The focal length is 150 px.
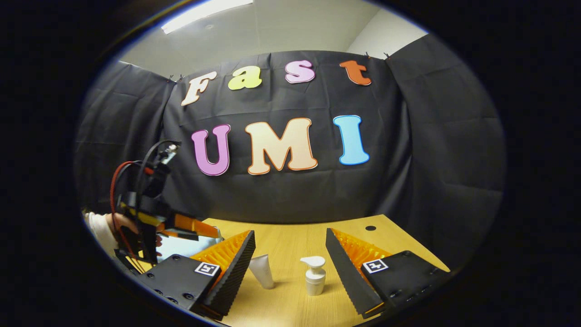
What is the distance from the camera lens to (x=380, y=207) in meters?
0.727

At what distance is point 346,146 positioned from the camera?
734 mm

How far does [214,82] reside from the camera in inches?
31.23

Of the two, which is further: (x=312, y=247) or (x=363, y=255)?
(x=312, y=247)

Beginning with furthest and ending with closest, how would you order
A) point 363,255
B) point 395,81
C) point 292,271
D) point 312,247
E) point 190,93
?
point 190,93 > point 395,81 > point 312,247 > point 292,271 > point 363,255

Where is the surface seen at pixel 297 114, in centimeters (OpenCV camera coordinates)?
(3.7, -34.1, 77.0)

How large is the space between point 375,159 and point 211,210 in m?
1.081

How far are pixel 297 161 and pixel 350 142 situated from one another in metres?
0.313

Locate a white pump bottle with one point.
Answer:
[314,274]

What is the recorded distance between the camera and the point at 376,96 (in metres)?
0.706

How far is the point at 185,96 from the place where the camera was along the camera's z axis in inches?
31.58

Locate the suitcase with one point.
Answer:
[181, 245]

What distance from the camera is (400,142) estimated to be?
0.682 m

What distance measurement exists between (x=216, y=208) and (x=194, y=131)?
0.604 metres

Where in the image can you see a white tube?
(263, 271)

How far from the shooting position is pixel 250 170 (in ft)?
2.561

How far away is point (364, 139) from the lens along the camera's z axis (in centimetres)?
72.0

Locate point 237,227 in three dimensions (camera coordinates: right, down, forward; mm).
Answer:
(-315, 401, 747)

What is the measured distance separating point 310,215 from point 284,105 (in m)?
0.736

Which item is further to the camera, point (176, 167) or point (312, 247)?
point (176, 167)
